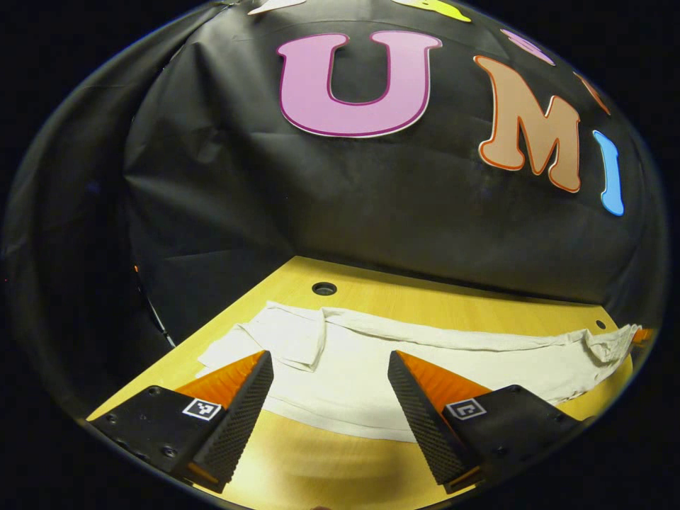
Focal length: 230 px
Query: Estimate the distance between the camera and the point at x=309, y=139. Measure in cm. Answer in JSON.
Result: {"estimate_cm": 38}
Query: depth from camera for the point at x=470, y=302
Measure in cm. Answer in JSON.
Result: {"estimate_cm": 44}
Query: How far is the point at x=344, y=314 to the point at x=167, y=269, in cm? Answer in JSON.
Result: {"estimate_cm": 47}
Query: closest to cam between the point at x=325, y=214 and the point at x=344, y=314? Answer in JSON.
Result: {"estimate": "point at x=344, y=314"}
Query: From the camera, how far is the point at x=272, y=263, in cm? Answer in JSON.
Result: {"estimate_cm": 59}
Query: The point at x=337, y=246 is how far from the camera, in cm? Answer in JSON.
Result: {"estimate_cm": 52}
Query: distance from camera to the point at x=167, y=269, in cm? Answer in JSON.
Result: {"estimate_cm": 46}
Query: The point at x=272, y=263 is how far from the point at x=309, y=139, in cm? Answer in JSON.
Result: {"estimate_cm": 38}
